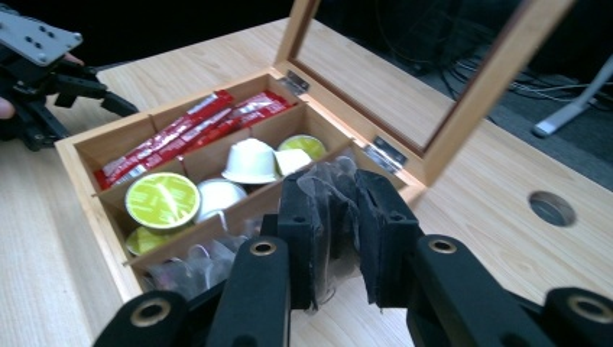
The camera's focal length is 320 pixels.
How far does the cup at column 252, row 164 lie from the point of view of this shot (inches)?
10.9 inches.

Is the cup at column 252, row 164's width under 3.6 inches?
Yes.

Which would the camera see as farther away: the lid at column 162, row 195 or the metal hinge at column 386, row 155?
The metal hinge.

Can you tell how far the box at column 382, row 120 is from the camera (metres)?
0.292 metres.

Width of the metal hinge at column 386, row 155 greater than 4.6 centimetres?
No.

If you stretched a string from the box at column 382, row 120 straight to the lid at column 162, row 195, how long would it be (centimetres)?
20.1 centimetres.

